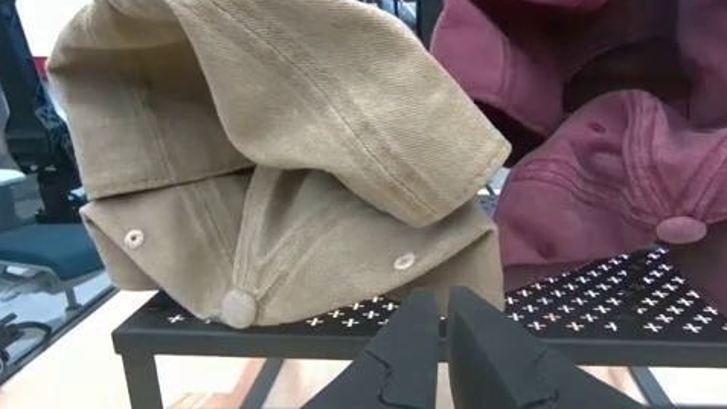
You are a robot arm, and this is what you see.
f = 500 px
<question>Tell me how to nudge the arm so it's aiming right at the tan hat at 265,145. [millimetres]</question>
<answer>left by 62 mm, then up by 16 mm</answer>
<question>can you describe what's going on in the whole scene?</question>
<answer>a tan cap and a maroon cap sit upside down or tipped over on a black metal surface with cross-shaped holes. dark gripper fingers reach in from the bottom edge. behind them is a bright indoor space with a blue seat and some dark equipment on the left.</answer>
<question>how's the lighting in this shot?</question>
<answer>it's bright overall, with the background looking washed out in places.</answer>
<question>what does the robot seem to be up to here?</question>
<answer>it looks like the gripper is being lined up to handle one of the caps, though it isn't holding anything yet.</answer>
